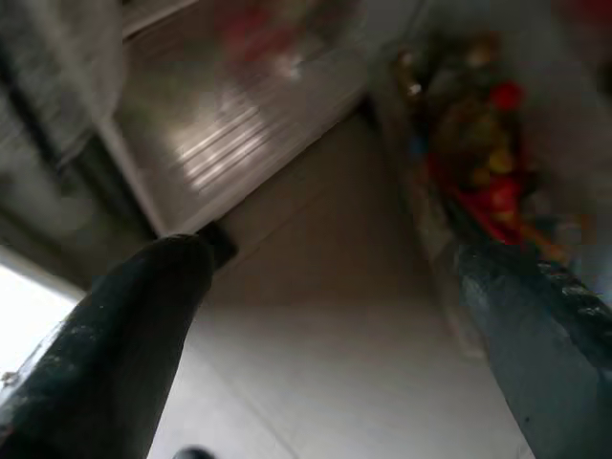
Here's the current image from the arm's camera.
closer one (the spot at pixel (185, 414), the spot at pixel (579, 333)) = spot at pixel (579, 333)
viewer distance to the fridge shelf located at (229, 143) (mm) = 669
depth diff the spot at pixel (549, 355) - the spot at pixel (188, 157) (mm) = -545
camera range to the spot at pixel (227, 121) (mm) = 642
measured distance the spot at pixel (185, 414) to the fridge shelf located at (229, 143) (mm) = 451
